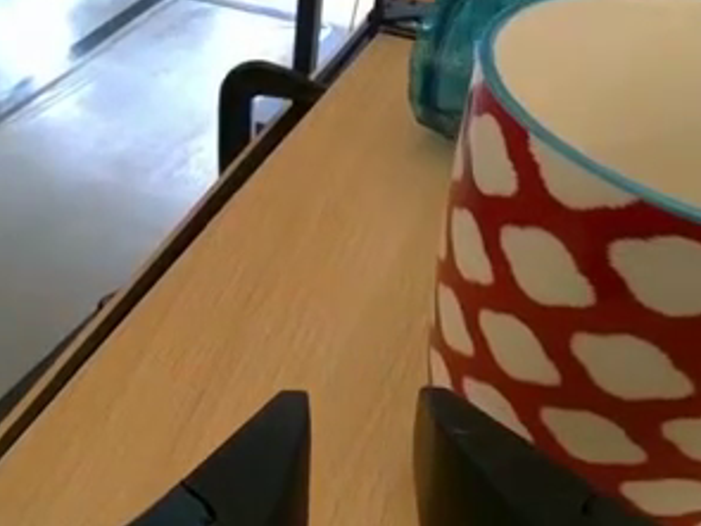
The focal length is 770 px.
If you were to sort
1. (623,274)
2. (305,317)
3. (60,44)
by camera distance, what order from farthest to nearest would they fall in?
1. (60,44)
2. (305,317)
3. (623,274)

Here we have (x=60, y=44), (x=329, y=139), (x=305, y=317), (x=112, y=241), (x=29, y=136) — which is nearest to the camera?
(x=305, y=317)

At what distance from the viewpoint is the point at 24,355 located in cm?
141.7

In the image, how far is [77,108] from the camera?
2.072 m

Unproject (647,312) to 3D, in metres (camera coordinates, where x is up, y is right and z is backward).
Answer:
(-0.006, 0.037, -0.100)

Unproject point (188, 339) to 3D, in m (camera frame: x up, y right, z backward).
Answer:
(-0.021, -0.045, -0.210)

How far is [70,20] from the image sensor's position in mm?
2446

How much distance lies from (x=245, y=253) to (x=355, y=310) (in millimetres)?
40

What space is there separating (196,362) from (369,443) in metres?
0.051

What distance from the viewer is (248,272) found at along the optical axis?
23.4 cm

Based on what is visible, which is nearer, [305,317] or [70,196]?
[305,317]

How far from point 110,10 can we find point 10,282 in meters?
1.309

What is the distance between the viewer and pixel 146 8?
8.432 ft

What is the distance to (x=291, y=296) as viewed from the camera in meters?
0.229

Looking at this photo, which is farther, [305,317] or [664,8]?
[305,317]

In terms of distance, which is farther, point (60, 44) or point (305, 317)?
point (60, 44)

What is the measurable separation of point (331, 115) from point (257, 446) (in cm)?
24.6

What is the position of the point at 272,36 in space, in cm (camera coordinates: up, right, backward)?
(74.0, -26.3, -253.9)

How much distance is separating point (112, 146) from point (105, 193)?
0.660 ft

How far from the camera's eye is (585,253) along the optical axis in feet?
0.332

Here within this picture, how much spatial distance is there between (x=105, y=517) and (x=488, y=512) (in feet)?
0.388

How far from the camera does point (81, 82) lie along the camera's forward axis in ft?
7.122

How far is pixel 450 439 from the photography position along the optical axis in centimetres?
8.6
